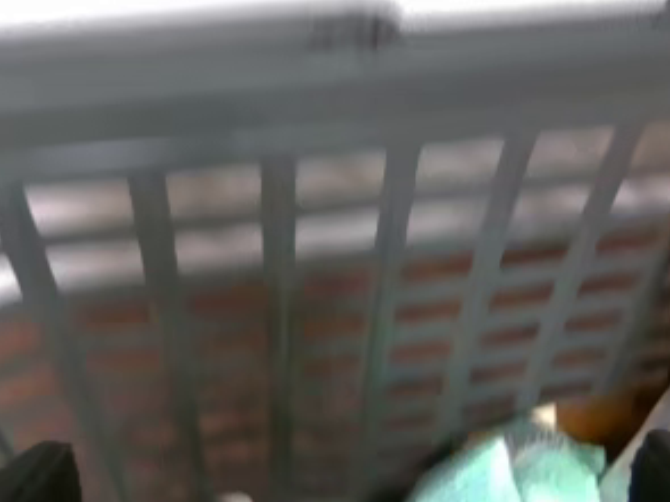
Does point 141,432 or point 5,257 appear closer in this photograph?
point 5,257

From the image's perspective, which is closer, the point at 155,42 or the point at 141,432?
the point at 155,42

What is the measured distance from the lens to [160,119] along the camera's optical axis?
7.23 inches

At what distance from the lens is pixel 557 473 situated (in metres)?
0.278

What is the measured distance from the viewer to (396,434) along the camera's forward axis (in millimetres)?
316

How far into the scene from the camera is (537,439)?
28.9cm

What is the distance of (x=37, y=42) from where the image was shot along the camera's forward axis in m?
0.174

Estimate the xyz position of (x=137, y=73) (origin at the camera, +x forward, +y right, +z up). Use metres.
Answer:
(0.177, -0.048, 0.043)

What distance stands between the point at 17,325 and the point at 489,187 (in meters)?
0.147

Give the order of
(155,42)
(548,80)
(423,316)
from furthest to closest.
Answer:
(423,316)
(548,80)
(155,42)

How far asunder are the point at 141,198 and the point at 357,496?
0.198 meters

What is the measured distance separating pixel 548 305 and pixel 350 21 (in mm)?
140

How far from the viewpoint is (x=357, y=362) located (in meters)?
0.276

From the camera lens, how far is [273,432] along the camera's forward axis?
0.294 meters

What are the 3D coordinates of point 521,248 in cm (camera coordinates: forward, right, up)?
(25.1, 6.3, 0.1)

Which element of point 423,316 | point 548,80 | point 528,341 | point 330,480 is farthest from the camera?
point 330,480

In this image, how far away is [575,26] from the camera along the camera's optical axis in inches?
8.16

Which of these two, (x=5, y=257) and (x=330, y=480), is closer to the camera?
(x=5, y=257)

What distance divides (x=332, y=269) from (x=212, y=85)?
78mm

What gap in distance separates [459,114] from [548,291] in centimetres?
9.4

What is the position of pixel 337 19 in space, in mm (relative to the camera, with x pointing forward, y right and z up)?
(188, 1, 60)

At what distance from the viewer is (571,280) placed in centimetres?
26.8

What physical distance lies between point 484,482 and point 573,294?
81 millimetres
